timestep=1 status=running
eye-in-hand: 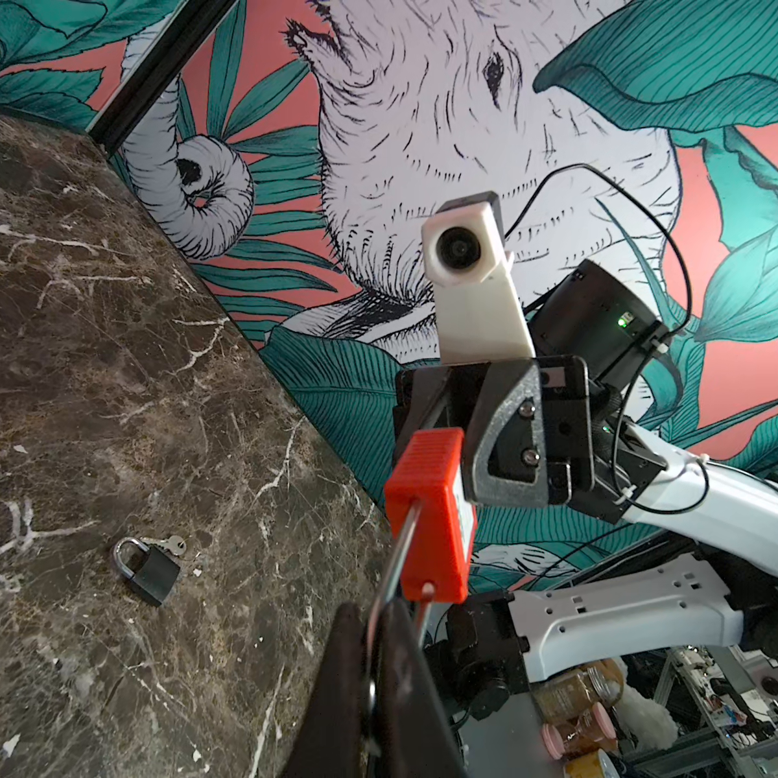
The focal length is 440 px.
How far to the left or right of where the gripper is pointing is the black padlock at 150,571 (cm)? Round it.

Left by 16 cm.

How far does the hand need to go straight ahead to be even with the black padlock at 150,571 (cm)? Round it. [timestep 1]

17 cm.

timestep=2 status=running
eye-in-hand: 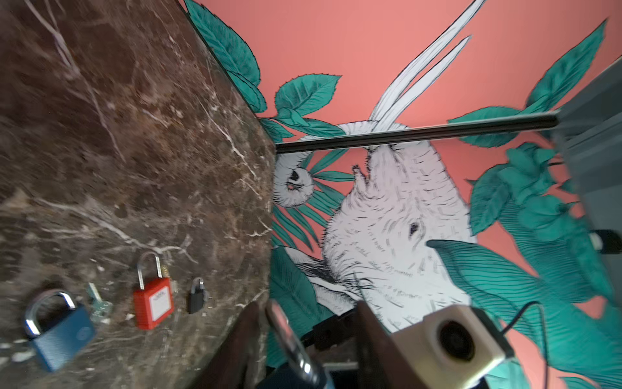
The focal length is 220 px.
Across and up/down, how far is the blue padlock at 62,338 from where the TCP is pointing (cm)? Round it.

Left by 21 cm, down by 11 cm.

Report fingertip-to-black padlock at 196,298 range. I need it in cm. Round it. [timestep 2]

35 cm.

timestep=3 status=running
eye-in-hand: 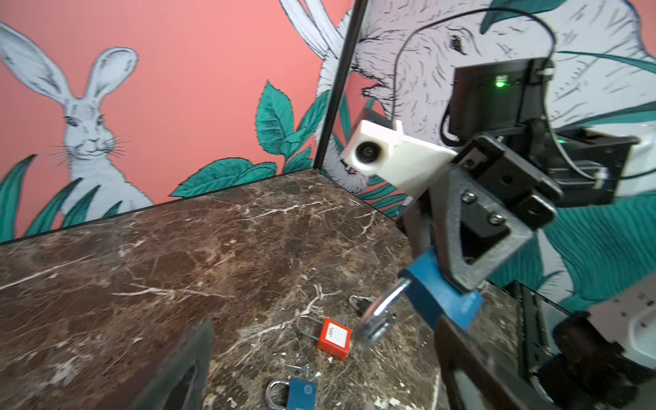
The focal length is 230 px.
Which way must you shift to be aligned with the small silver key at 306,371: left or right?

Left.

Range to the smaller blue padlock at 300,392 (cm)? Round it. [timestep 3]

29 cm.

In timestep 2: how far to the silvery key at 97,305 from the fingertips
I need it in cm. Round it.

27 cm.

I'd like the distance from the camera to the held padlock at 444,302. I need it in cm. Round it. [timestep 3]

11 cm.

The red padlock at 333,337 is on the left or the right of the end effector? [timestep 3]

Right.

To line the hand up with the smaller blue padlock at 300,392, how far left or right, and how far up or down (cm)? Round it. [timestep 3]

Left by 2 cm, down by 24 cm.

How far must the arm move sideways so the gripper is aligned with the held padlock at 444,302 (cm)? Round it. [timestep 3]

Right by 6 cm.

